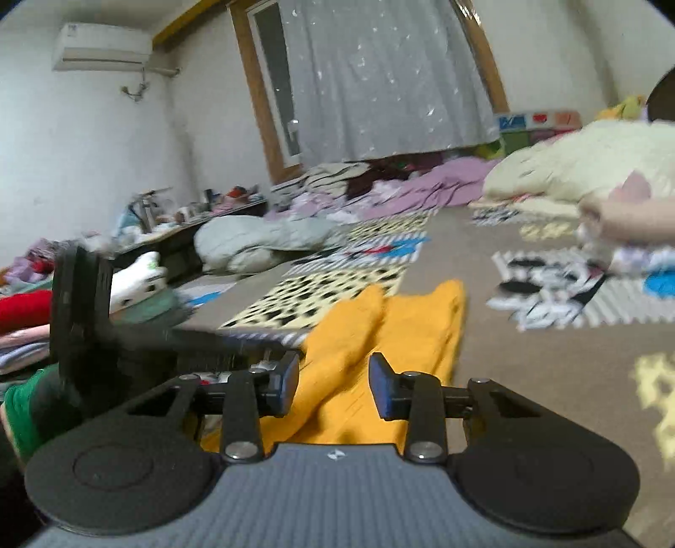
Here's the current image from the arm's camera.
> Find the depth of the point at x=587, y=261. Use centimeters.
about 40.2 cm
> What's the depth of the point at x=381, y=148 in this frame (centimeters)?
about 161.9 cm
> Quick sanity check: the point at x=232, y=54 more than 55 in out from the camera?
yes
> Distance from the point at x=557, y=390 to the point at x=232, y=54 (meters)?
about 2.515 m
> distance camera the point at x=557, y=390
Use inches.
about 8.2 in
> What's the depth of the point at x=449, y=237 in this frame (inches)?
about 30.2 in
